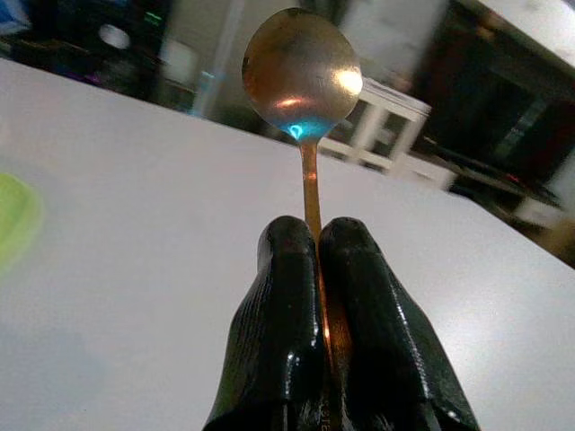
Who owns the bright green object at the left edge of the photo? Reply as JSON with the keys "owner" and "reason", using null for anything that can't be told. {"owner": null, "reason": "The photo doesn't show who owns the green object."}
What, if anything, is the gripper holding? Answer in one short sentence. It is holding a gold-coloured spoon by its handle.
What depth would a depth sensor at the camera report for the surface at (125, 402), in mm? 183 mm
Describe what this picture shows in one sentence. A black two-fingered gripper holds a gold-coloured spoon upright above a white tabletop, with a blurry room and a white chair in the background.
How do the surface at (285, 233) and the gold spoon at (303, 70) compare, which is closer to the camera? the surface at (285, 233)
